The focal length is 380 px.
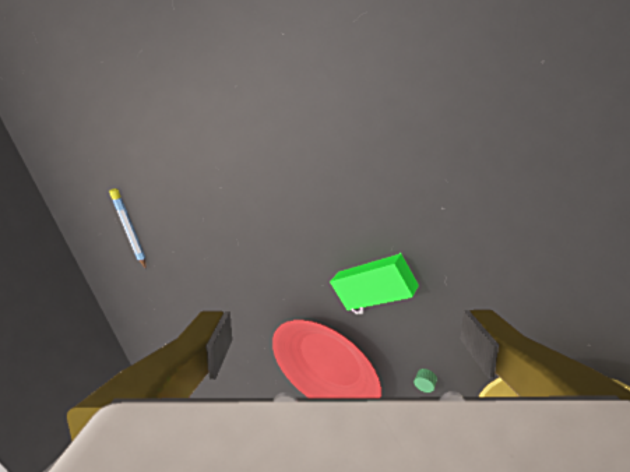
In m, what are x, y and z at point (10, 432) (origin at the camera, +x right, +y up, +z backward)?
(-0.515, -0.332, -0.639)

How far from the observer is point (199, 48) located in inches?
13.34

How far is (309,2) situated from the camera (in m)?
0.27

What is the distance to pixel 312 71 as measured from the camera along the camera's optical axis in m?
0.29

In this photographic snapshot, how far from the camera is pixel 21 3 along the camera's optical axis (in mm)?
432

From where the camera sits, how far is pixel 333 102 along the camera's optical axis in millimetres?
298

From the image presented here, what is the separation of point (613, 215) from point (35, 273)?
30.63 inches

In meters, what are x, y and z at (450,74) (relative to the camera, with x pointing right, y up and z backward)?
(0.087, 0.104, -0.248)

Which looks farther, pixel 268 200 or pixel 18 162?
pixel 18 162

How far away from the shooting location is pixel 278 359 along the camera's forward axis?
0.48 metres

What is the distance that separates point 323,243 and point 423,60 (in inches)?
7.19

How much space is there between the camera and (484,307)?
31.4 cm

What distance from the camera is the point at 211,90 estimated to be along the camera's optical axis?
1.159ft

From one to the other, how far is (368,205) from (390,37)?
12.7cm

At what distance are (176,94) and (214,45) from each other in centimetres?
7.3

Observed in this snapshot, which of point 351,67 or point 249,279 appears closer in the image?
point 351,67
